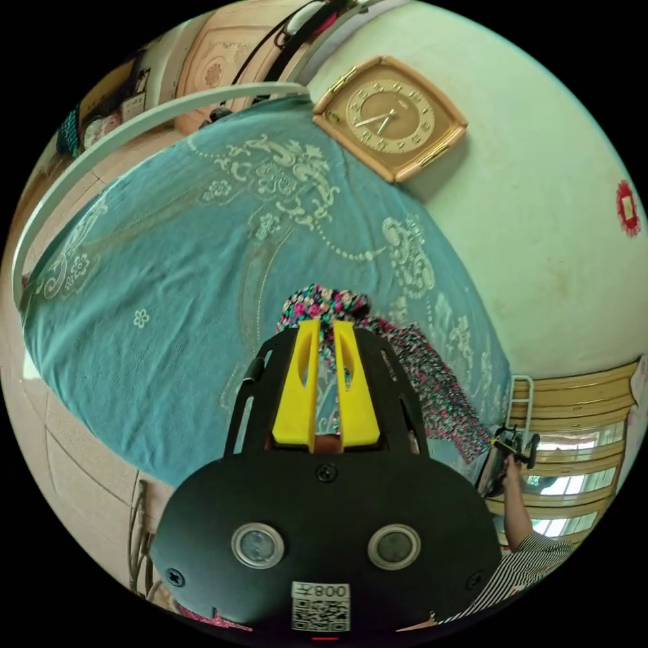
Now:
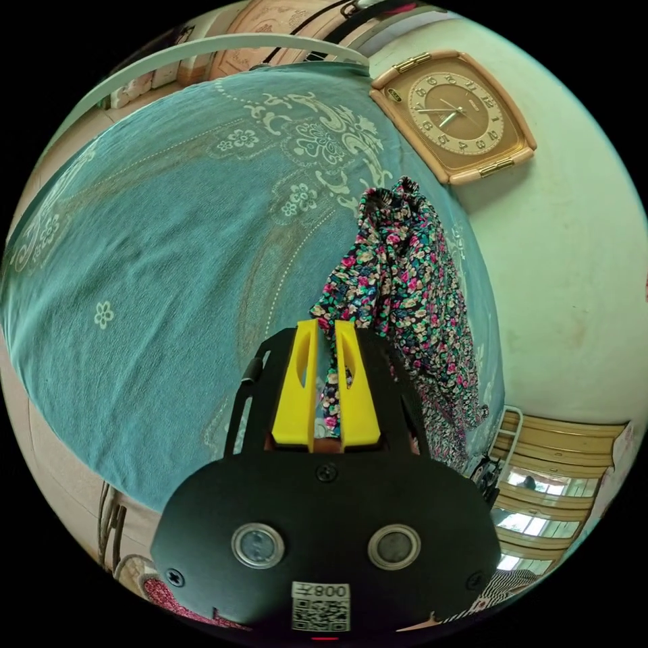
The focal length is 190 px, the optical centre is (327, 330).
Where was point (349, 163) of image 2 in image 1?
[301, 189]
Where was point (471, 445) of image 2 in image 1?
[481, 415]
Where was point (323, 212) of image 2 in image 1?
[286, 230]
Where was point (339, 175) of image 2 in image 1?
[294, 201]
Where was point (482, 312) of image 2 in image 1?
[456, 287]
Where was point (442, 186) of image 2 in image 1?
[391, 185]
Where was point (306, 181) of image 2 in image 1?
[270, 211]
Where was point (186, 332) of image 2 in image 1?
[203, 322]
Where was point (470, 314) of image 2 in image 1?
[441, 289]
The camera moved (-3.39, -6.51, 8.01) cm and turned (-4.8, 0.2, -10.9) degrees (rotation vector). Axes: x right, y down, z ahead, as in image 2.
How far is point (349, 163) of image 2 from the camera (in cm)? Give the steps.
Match in image 1: (301, 189)
Lens distortion: too large to triangulate
Depth by eye ≈ 24.8 cm
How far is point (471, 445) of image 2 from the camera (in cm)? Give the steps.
Match in image 1: (481, 415)
Lens distortion: too large to triangulate
Depth by eye ≈ 72.2 cm
